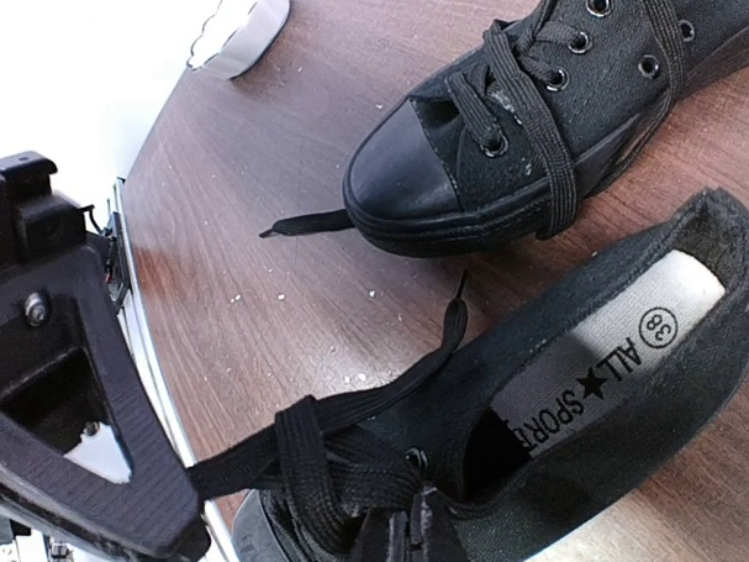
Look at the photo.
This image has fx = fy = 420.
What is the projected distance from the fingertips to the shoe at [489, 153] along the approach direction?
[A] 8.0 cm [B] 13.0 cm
[A]
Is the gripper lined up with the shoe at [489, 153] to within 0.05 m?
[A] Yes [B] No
[B]
